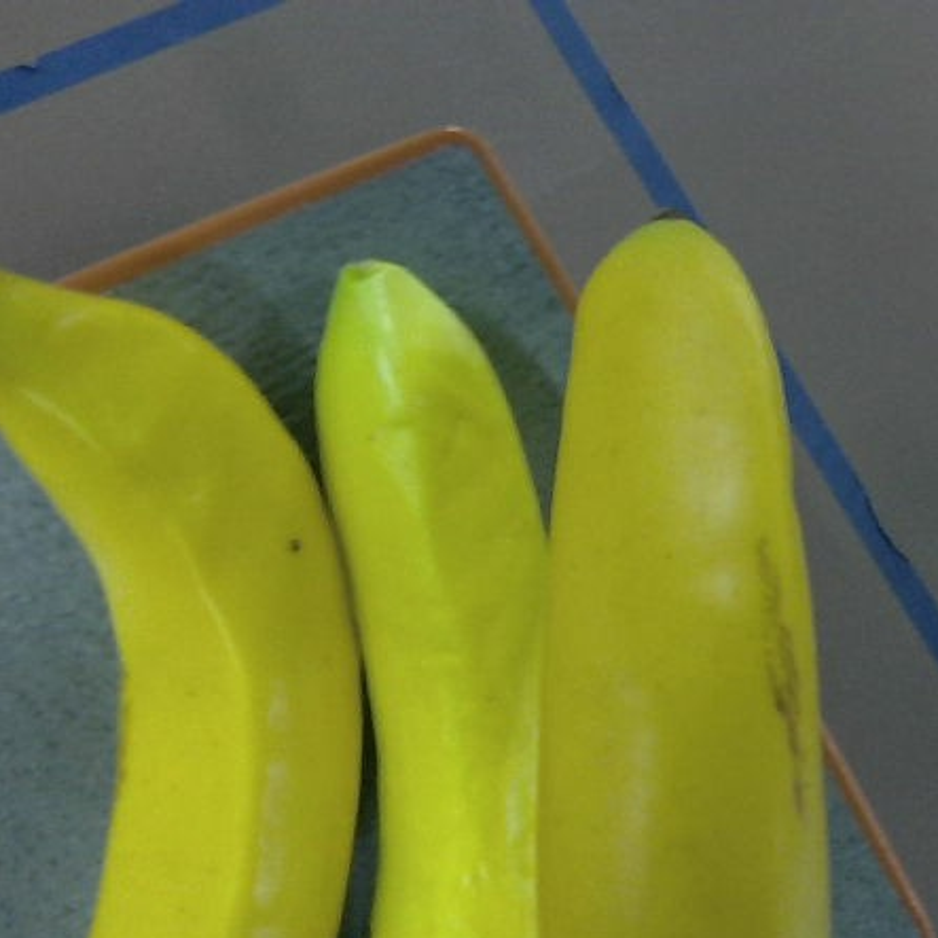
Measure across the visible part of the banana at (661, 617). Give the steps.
True size ~ 3.7 cm
Edges: (549, 617), (809, 617)
Apparent size = 809 - 549 = 260 px
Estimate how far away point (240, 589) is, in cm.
17.1
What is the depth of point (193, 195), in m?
0.254
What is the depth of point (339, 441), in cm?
18.0
